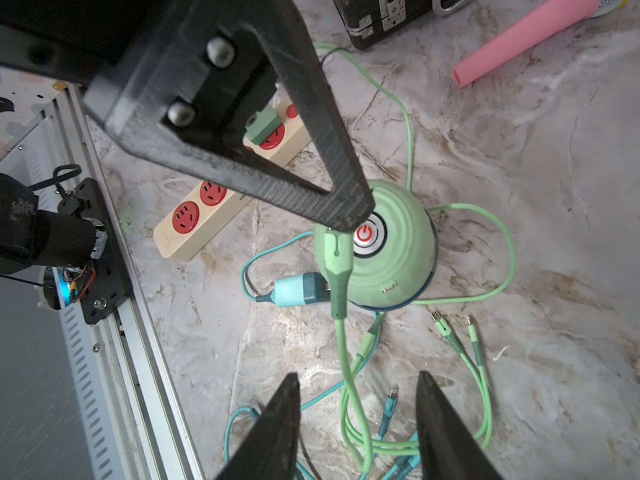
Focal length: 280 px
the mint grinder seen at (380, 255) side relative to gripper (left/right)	right
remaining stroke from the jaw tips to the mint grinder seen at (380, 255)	0.082 m
